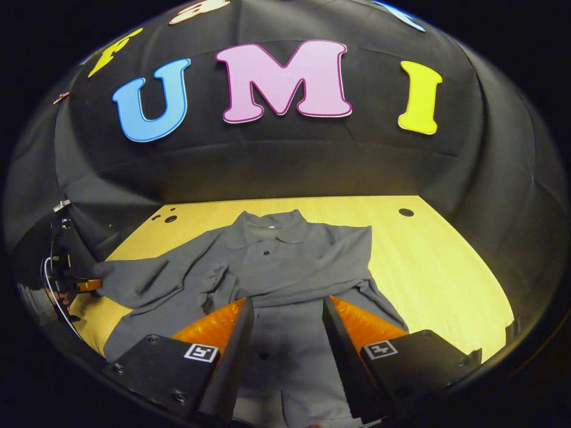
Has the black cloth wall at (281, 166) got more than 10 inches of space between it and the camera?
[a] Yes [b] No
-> [a] Yes
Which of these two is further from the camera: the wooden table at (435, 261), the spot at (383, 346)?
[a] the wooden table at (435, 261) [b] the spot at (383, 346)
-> [a] the wooden table at (435, 261)
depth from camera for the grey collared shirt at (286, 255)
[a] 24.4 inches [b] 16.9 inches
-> [b] 16.9 inches
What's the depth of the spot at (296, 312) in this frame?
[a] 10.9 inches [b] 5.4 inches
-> [a] 10.9 inches
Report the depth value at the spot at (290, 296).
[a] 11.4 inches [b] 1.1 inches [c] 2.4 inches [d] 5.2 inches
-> [a] 11.4 inches
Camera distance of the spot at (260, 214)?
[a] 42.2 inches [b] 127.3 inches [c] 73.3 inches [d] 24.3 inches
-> [d] 24.3 inches
